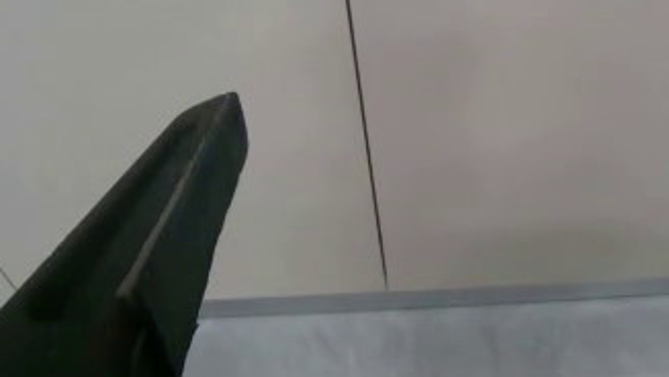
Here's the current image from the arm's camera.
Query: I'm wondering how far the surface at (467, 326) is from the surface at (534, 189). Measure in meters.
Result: 0.249 m.
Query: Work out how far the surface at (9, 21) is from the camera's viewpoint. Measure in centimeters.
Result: 53.1 cm.
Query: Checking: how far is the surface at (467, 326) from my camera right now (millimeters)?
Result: 803 mm.
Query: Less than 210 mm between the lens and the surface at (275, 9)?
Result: No.
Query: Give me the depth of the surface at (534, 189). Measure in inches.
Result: 24.4 in.
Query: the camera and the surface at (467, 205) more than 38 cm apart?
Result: Yes.
